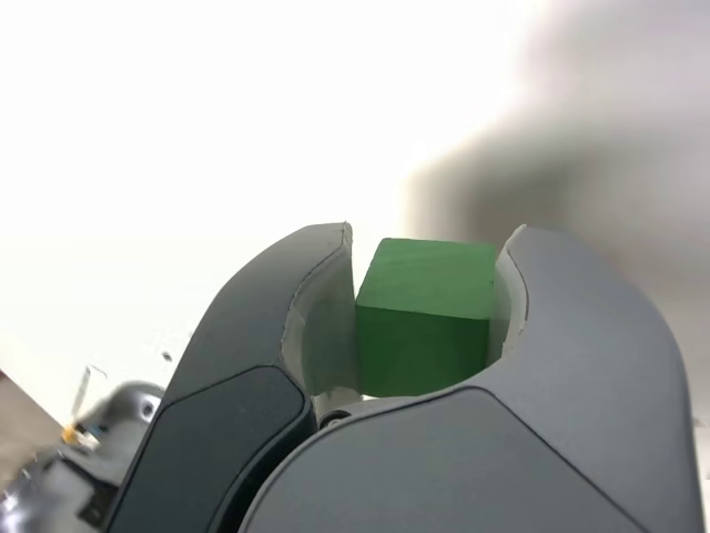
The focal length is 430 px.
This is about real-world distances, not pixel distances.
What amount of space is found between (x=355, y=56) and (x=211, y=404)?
0.180 meters

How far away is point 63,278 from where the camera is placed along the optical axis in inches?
13.69

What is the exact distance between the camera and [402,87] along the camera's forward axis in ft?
0.666

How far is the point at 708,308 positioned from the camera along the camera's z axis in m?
0.220

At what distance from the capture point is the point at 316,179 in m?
0.241

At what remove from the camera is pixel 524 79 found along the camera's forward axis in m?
0.188

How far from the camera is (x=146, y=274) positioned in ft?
1.048

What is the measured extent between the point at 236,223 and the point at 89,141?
105 millimetres

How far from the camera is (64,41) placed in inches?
9.33

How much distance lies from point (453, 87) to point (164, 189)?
184 mm

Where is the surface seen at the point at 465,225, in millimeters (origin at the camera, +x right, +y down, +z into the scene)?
(61, -22, 232)

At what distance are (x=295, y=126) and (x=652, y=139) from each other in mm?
167

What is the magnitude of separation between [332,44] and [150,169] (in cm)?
14.0

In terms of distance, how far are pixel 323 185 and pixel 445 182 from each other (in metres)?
0.067

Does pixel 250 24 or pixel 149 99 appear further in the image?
pixel 149 99

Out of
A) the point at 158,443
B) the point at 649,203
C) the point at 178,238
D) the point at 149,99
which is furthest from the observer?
the point at 178,238

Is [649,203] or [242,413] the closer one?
[242,413]

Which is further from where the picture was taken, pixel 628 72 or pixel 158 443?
pixel 628 72

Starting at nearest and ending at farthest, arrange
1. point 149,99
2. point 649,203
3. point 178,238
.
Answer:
1. point 649,203
2. point 149,99
3. point 178,238

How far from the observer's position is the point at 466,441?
0.056 meters

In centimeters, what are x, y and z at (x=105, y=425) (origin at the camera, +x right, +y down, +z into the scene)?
(-22.9, 14.8, 40.0)

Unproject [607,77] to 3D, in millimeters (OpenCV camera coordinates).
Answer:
(107, -79, 179)

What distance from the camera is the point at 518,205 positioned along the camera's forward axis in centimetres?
21.8
